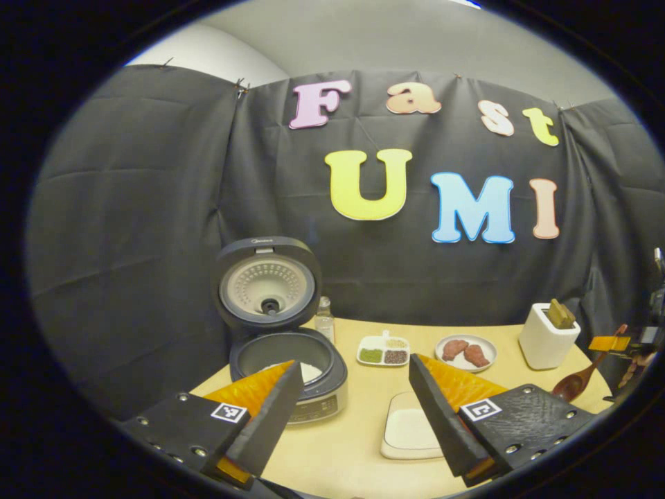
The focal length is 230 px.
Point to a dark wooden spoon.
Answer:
(578, 380)

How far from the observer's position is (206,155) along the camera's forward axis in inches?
33.30

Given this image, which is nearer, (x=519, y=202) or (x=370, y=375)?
(x=370, y=375)

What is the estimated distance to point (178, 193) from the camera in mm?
749

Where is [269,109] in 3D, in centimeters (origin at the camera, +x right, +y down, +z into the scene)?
(-34.2, -80.1, 88.3)

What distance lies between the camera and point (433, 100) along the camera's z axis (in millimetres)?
695

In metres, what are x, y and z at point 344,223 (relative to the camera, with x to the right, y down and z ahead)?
(0.046, -0.115, 0.856)

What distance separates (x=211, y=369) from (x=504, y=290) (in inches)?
55.87

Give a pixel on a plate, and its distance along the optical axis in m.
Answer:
[465, 352], 0.528 m

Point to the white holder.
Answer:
(546, 339)

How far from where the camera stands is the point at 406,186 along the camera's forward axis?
0.78 metres

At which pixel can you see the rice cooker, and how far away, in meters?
(328, 384), 0.328 meters

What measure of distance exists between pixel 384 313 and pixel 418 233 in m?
0.40

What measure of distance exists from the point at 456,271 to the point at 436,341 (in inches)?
12.61

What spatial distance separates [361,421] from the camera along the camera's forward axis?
34.4 centimetres

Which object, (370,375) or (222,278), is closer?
(222,278)

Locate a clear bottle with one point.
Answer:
[325, 320]

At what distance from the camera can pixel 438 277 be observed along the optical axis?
0.79 meters

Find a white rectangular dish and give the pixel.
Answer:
(405, 430)

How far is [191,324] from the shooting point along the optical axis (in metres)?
0.78

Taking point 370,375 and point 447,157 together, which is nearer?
point 370,375

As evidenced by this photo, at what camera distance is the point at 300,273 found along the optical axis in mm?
467

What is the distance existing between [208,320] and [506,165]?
4.987 ft
